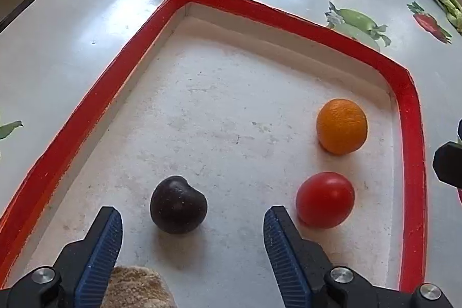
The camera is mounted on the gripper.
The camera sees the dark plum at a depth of 145 mm.
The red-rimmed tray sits 194 mm from the camera.
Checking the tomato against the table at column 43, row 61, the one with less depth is the tomato.
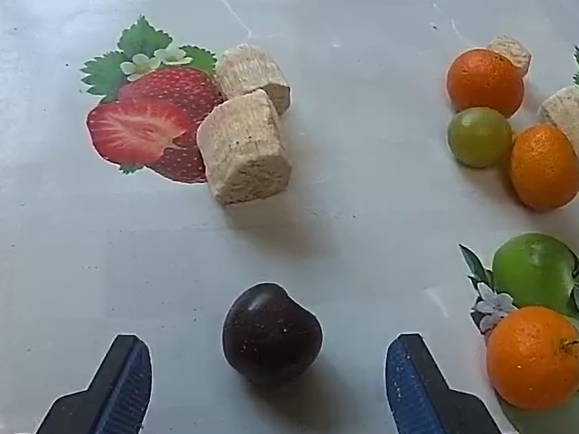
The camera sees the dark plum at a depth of 140 mm.
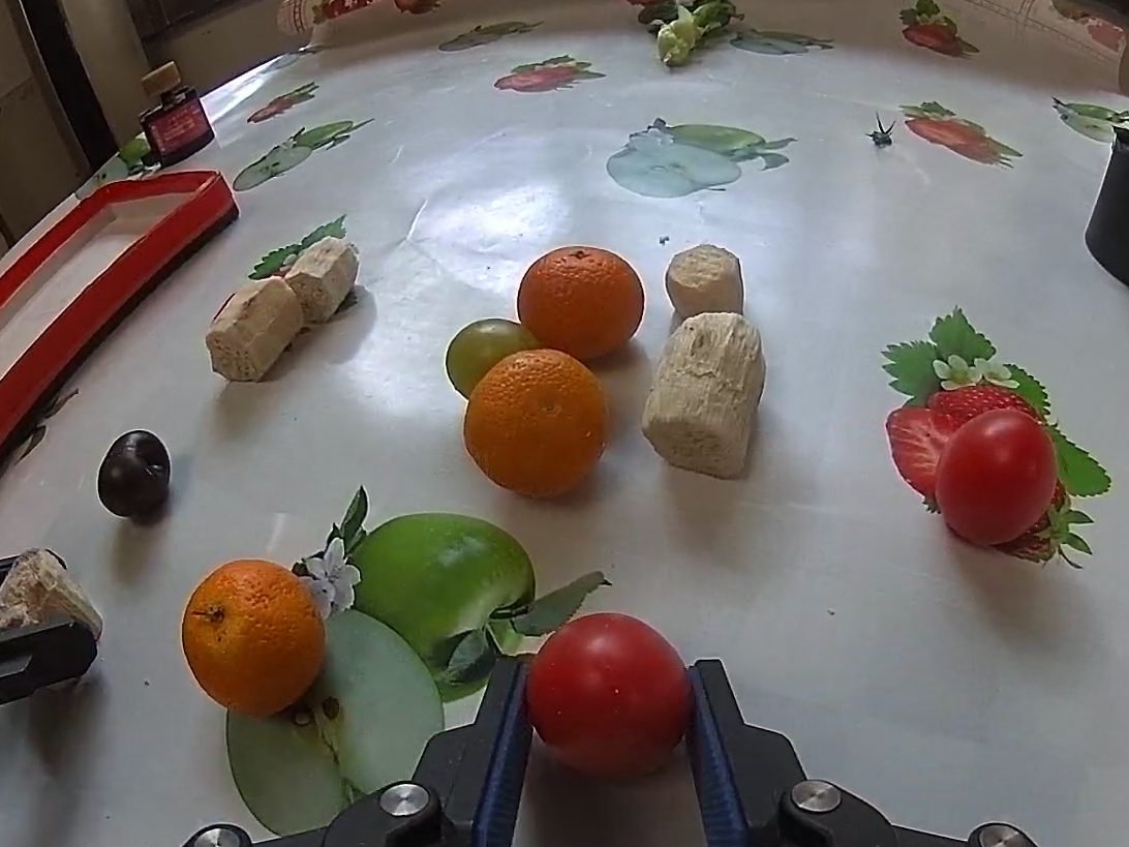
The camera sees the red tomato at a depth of 102 mm.
